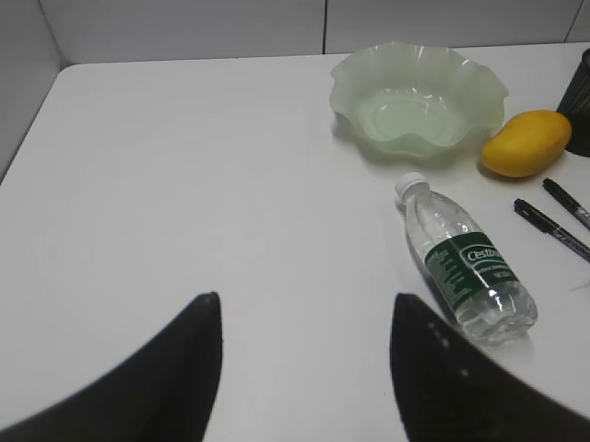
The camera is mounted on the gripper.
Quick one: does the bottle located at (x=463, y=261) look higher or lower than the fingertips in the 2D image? higher
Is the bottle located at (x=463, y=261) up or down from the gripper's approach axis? down
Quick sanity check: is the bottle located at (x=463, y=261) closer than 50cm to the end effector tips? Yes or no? yes
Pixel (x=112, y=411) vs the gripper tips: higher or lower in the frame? lower
